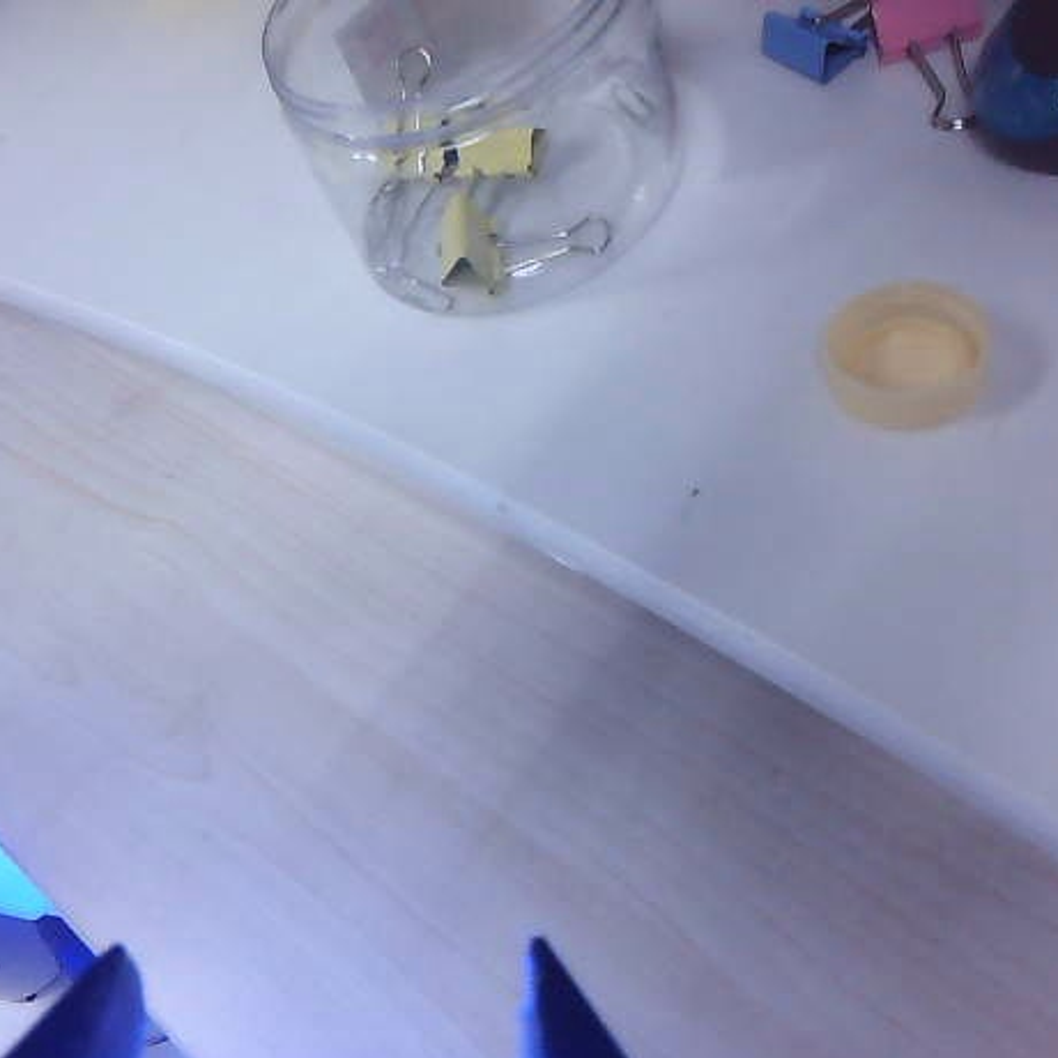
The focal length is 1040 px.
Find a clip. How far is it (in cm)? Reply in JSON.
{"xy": [815, 44], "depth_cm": 28.7}
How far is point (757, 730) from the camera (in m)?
0.267
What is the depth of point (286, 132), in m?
0.374
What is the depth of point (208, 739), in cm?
32.4
